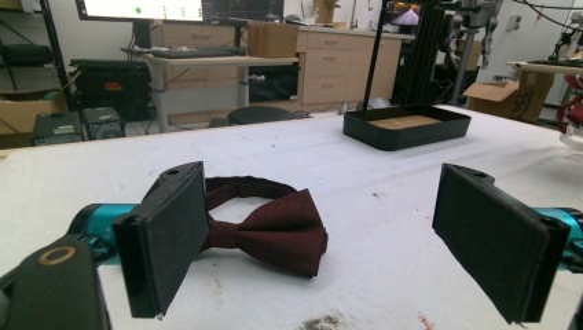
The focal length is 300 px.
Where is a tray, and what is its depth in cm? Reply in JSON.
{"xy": [424, 131], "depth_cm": 41.1}
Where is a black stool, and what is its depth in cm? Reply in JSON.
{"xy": [257, 113], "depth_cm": 139.7}
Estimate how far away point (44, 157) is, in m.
0.316
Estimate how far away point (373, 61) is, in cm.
44.1
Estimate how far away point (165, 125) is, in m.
1.768
